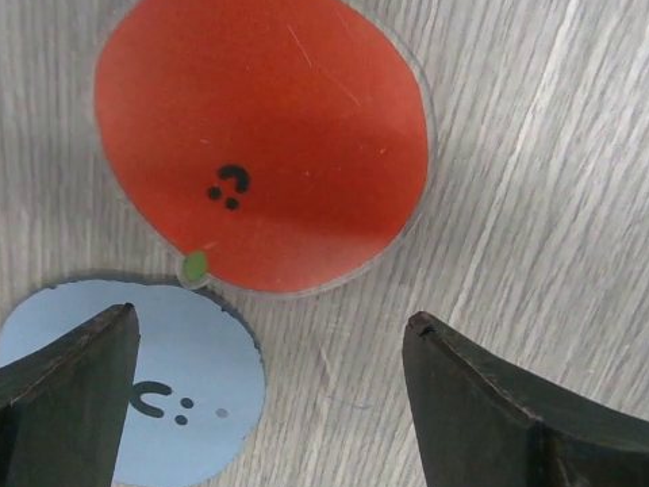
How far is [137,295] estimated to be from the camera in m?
0.163

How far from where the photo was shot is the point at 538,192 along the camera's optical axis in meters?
0.150

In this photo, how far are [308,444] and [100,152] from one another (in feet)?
0.363

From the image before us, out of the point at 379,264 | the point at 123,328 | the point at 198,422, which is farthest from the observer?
the point at 198,422

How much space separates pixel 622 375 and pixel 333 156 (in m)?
0.106

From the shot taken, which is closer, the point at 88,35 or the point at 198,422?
the point at 88,35

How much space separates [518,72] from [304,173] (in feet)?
0.179

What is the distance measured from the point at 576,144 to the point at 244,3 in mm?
85

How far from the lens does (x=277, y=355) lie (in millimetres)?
173

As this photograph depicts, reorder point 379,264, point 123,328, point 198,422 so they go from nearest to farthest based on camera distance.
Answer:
point 123,328, point 379,264, point 198,422

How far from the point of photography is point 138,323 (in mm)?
163

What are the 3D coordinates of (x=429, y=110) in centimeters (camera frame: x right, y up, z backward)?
(2.5, 3.2, -14.2)

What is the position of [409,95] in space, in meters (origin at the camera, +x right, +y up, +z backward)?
(0.020, 0.035, -0.140)

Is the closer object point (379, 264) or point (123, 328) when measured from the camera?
point (123, 328)

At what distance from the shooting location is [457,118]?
0.143 m

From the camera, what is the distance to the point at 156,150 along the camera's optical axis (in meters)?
0.146

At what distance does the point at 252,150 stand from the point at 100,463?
0.079m

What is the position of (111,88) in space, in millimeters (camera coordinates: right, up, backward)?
(-52, 38, -141)

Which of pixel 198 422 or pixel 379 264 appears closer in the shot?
pixel 379 264

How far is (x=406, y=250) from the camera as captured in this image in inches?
6.22

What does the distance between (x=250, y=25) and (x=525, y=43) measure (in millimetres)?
62

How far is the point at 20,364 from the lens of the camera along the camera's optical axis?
0.331 feet

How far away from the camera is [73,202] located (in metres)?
0.154
